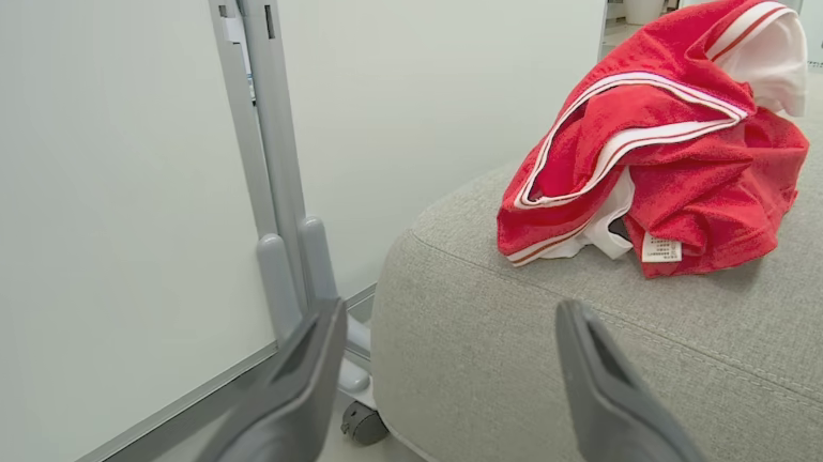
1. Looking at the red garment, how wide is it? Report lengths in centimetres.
roughly 19 cm
